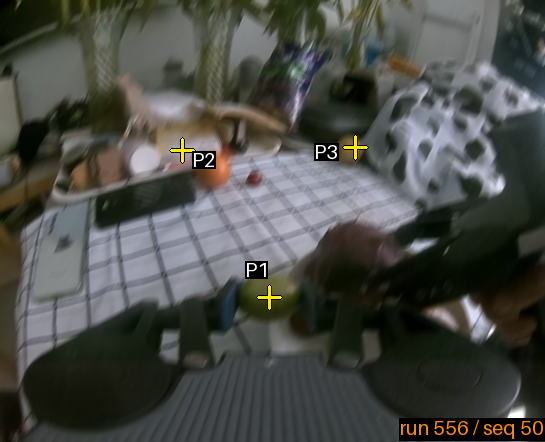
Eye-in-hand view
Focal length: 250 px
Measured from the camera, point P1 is 132mm away.
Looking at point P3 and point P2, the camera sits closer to point P2.
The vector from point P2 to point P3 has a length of 316mm.
